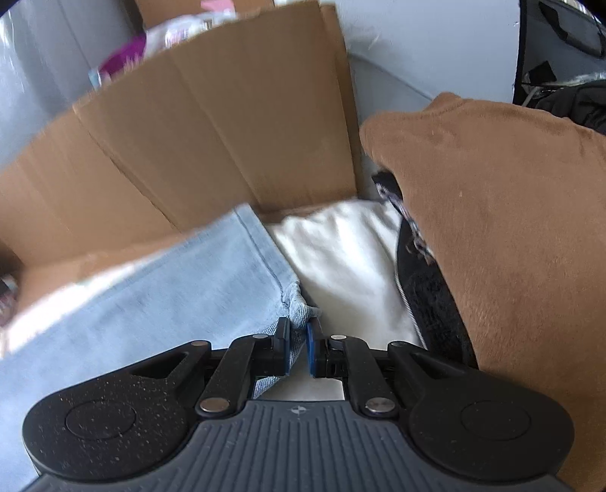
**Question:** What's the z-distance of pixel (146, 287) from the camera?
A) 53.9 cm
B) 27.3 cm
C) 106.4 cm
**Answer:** B

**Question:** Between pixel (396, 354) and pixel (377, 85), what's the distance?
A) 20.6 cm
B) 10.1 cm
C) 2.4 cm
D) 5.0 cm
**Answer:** A

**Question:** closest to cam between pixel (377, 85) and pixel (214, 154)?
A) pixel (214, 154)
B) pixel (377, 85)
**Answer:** B

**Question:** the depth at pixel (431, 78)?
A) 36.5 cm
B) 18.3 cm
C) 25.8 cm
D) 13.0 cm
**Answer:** B

